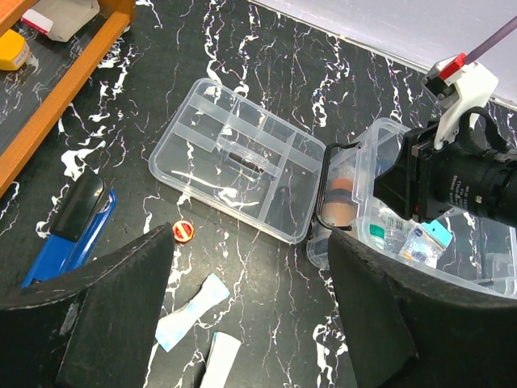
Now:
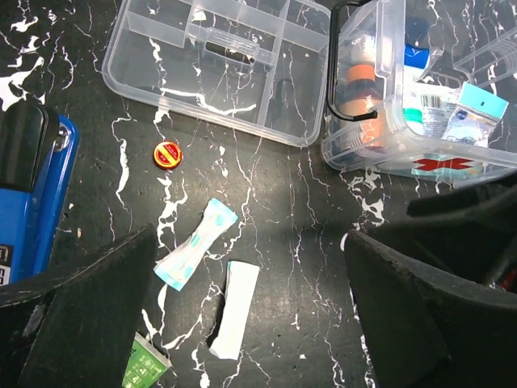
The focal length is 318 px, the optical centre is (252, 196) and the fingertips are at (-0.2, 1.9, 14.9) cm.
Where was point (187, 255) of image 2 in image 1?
[181, 320]
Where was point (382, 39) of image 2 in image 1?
[358, 175]
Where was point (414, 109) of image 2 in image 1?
[378, 227]
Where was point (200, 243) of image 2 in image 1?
[194, 311]
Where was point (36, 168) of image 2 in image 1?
[85, 224]
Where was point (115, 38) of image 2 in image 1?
[165, 138]
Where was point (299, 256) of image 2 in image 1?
[276, 338]
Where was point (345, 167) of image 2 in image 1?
[323, 266]
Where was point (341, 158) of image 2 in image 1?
[321, 258]
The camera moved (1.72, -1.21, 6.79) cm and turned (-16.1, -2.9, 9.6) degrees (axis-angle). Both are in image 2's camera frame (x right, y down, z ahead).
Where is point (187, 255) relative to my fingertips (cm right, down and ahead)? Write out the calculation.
In image 1: (181, 320)
Lens distortion: small
Corrected for the turn = (181, 320) rotated by (16.1, 2.9, -9.6) degrees = (215, 233)
Parallax in x = 215 - 187 = 28 px
Pixels from centre = 215 - 252 = -37 px
Depth = (focal length · move right - pixels from centre · move ahead) / parallax = (318 · 1.72 - (-37) · 6.79) / 28 = (546.96 - (-251.23)) / 28 = 798.19 / 28 = 28.5 cm
Right of the camera = (x - centre x) · depth / focal length = (187 - 252) · 28.5 / 318 = -5.8 cm
Down from the camera = (y - centre y) · depth / focal length = (255 - 196) · 28.5 / 318 = 5.3 cm
Offset = (right, down, depth) - fingertips = (-5.8, 5.3, 28.5) - (-0.2, 1.9, 14.9) = (-5.6, 3.4, 13.6) cm
Between the fingers? no
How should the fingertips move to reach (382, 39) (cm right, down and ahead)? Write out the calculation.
In image 1: (358, 175)
Lens distortion: small, but the parallax is too slight for a reliable depth
Depth by eye ≈ 23.1 cm
Right of the camera = (x - centre x) · depth / focal length = (382 - 252) · 23.1 / 318 = 9.4 cm
Down from the camera = (y - centre y) · depth / focal length = (39 - 196) · 23.1 / 318 = -11.4 cm
Offset = (right, down, depth) - fingertips = (9.4, -11.4, 23.1) - (-0.2, 1.9, 14.9) = (9.6, -13.3, 8.2) cm
Between the fingers? no
